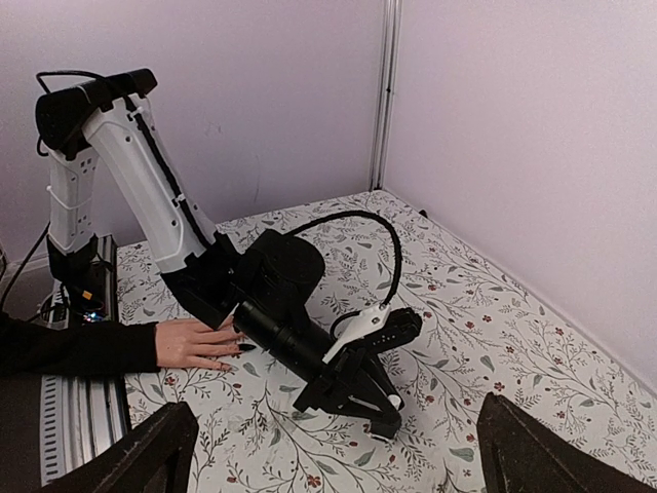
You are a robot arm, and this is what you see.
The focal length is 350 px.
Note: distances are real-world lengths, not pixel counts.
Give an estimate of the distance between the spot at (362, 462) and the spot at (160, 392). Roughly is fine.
273 mm
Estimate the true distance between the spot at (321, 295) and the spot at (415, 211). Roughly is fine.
397 mm
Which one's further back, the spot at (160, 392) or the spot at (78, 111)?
the spot at (160, 392)
